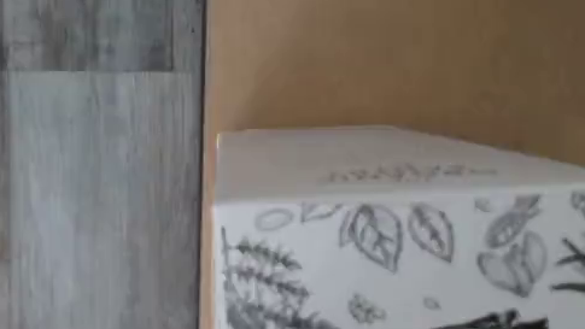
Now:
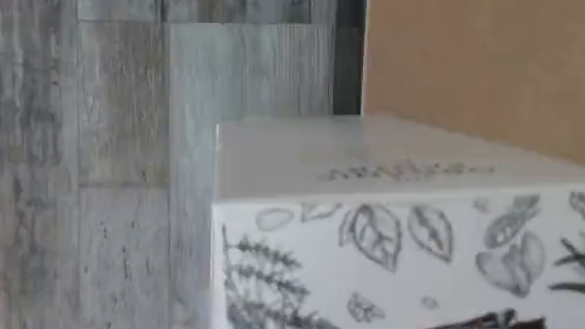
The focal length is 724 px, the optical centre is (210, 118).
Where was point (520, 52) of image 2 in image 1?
[385, 105]
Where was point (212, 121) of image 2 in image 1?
[61, 183]
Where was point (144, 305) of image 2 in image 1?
out of view
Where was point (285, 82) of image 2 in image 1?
[145, 138]
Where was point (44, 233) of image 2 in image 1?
out of view
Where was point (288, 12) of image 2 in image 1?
[148, 58]
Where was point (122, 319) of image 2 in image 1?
out of view
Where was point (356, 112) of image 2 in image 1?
hidden
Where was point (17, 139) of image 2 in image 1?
out of view
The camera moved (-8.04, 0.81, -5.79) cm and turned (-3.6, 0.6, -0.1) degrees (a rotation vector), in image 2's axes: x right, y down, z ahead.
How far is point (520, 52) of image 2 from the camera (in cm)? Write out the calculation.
Same point in image 1: (385, 105)
Lens distortion: small
With the camera's turn undone = (385, 105) rotated by (3.6, -0.6, 0.1) degrees = (378, 60)
Shift in x = 378 - 520 = -142 px
Pixels from centre = 378 - 210 = 168 px
Depth = (focal length * move right - pixels from centre * move ahead) / shift = (724 * (-8.04) - 168 * (-5.79)) / (-142) = (-5820.96 - (-972.72)) / (-142) = -4848.24 / (-142) = 34.1 cm
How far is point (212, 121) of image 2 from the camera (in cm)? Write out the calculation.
Same point in image 1: (61, 183)
Lens distortion: small
With the camera's turn undone = (61, 183) rotated by (3.6, -0.6, 0.1) degrees = (54, 137)
Shift in x = 54 - 212 = -158 px
Pixels from centre = 54 - 210 = -156 px
Depth = (focal length * move right - pixels from centre * move ahead) / shift = (724 * (-8.04) - (-156) * (-5.79)) / (-158) = (-5820.96 - 903.24) / (-158) = -6724.2 / (-158) = 42.6 cm
